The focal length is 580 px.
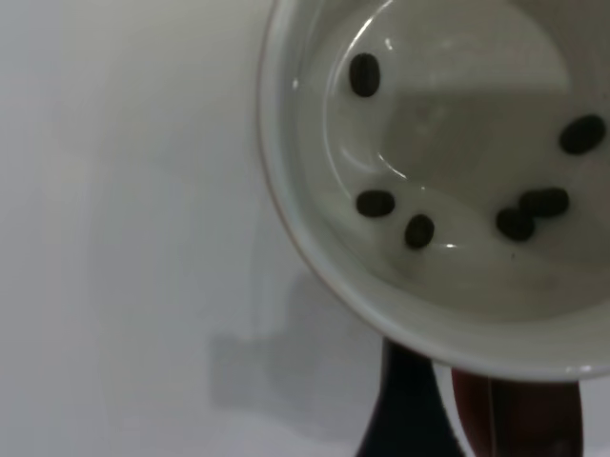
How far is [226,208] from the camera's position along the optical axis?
0.653ft

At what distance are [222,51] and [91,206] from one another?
7.1 centimetres

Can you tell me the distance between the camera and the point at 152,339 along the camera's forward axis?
0.690ft

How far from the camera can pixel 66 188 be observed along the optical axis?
207 mm

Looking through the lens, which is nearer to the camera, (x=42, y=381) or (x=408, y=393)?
(x=408, y=393)

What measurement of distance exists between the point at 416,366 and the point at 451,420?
0.358 ft

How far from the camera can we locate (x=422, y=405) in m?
0.094

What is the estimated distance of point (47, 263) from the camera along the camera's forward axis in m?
0.211

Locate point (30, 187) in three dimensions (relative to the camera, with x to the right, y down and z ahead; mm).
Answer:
(-99, -17, 208)

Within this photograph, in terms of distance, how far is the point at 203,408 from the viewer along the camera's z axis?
0.692 feet

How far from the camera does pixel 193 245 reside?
7.98 inches

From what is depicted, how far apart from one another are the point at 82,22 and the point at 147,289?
9.4 centimetres

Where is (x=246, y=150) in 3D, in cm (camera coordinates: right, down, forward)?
(-2.2, -2.9, 19.7)

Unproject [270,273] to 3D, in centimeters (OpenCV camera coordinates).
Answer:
(-1.4, 1.3, 20.0)

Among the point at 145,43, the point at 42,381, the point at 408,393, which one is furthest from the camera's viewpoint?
the point at 42,381

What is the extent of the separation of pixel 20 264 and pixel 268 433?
0.108 m

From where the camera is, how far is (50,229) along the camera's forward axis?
0.687 feet

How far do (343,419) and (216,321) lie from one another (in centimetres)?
5.6

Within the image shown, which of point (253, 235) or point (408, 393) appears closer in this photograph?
point (408, 393)

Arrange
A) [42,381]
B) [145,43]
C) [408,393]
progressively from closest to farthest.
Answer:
1. [408,393]
2. [145,43]
3. [42,381]

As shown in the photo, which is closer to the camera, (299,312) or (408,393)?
(408,393)

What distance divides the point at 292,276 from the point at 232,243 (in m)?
0.024

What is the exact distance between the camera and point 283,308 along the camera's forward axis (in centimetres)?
20.2
